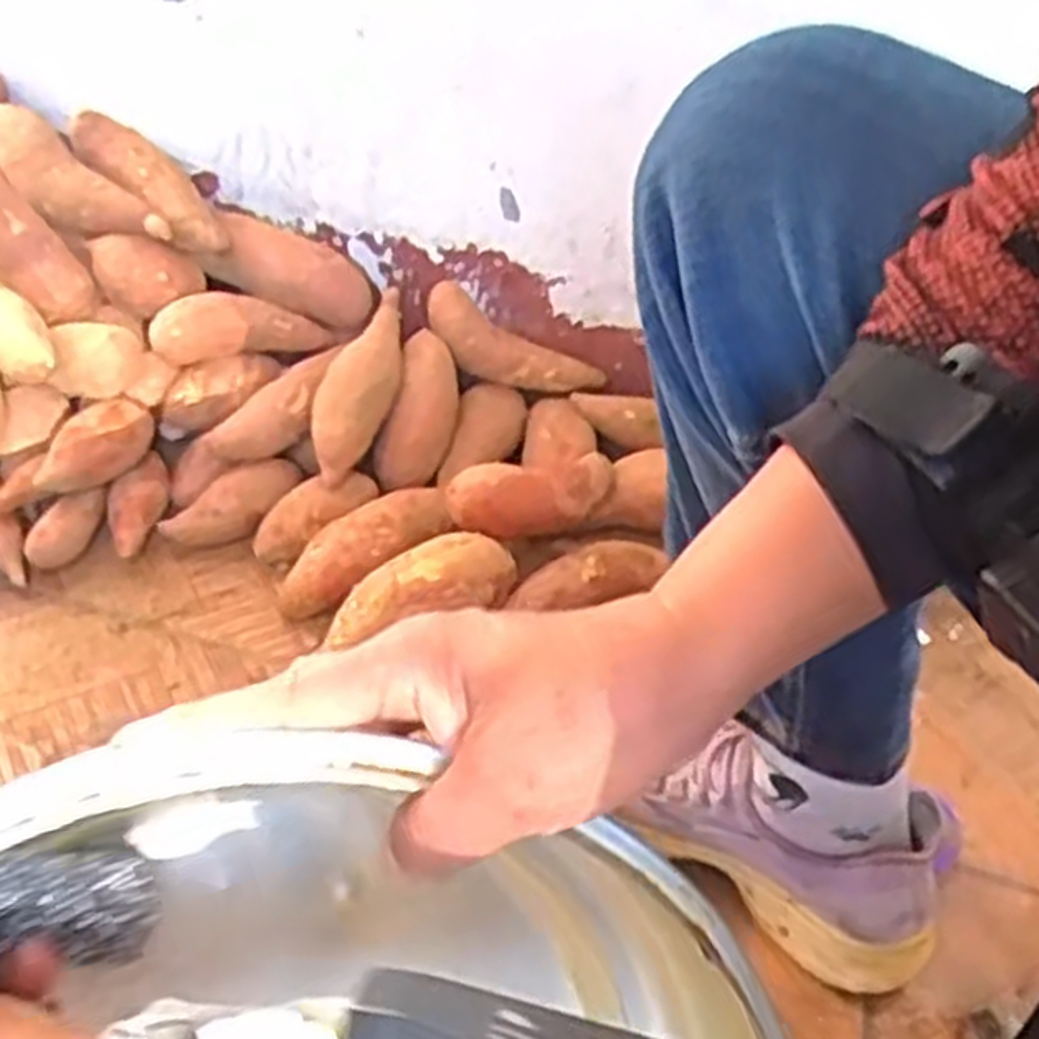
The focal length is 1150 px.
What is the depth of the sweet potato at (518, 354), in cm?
88.8
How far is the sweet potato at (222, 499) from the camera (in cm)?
82.4
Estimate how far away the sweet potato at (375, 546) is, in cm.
80.4
